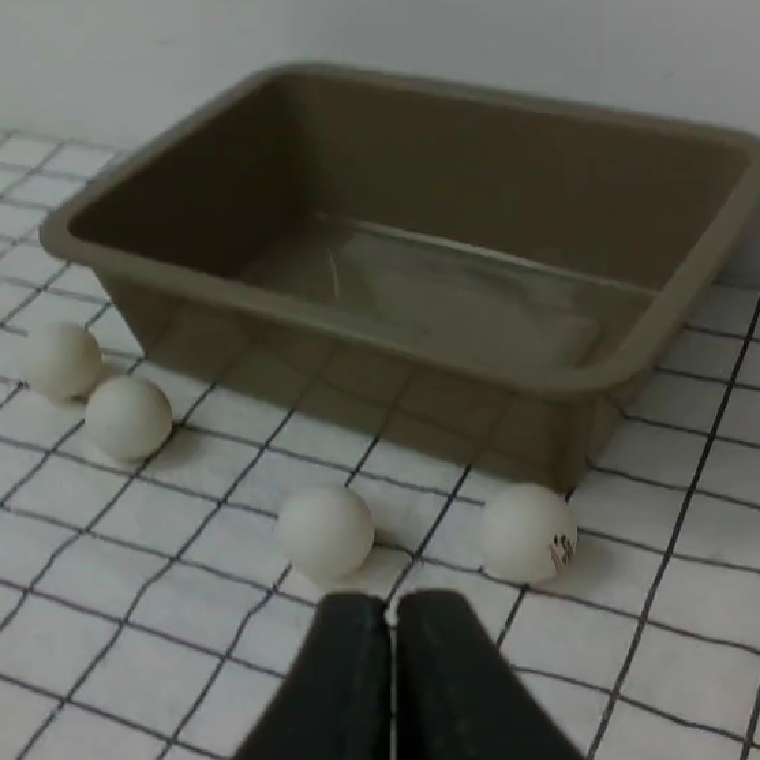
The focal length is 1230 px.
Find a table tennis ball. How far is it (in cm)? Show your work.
Pixel: (527, 524)
Endpoints: (529, 485), (529, 583)
Size in pixels = 583 − 485 = 98 px
Actual size ≈ 3.9 cm
Distance from the camera = focal length × actual size / size in pixels = 1230 × 3.9 / 98 = 48.9 cm
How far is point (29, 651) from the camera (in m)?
0.502
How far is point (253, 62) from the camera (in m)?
0.749
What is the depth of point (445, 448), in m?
0.568
